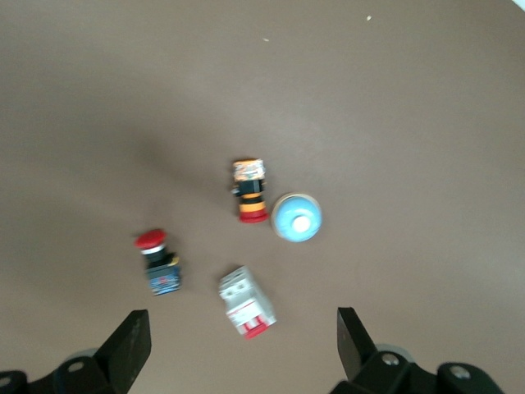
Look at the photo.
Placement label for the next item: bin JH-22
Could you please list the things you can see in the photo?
Four small toy-like objects and two black gripper fingers.
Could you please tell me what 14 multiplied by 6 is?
It is 84.
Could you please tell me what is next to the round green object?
The round object is actually blue; a black, orange and red figure is beside it.
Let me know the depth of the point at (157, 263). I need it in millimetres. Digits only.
398
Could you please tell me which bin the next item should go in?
The next item should go in bin JH-22.
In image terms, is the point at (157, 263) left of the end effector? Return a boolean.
True
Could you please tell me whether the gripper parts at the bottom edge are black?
Yes, they are black.
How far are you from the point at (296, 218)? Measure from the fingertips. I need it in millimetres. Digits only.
232
